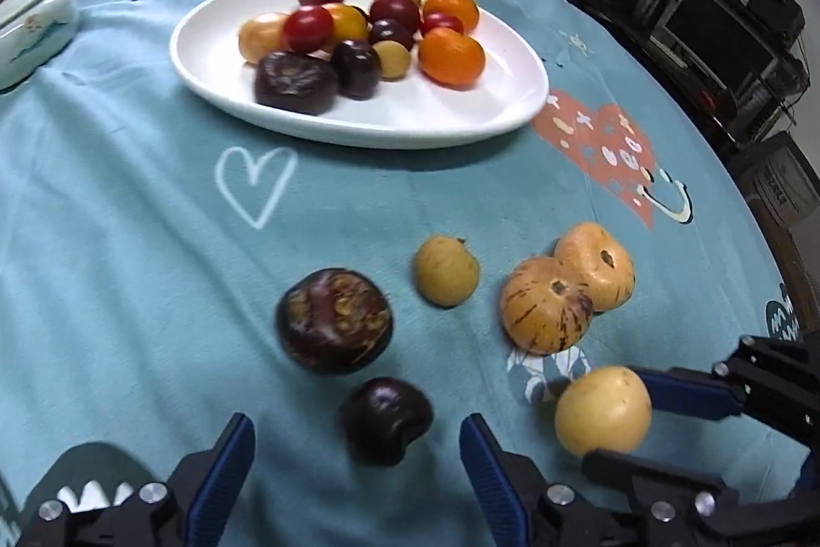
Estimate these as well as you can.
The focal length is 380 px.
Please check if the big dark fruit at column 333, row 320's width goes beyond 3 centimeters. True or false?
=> True
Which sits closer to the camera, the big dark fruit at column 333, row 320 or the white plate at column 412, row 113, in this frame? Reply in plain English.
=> In this photo, of the big dark fruit at column 333, row 320 and the white plate at column 412, row 113, the one closer to the camera is the big dark fruit.
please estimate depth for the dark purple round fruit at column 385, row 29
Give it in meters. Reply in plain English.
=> Seen from the camera, the dark purple round fruit at column 385, row 29 lies at a depth of 0.197 meters.
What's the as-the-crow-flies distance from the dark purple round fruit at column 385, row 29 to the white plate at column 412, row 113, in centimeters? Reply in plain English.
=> In the real scene, the dark purple round fruit at column 385, row 29 and the white plate at column 412, row 113 are separated by 7.4 centimeters, point to point.
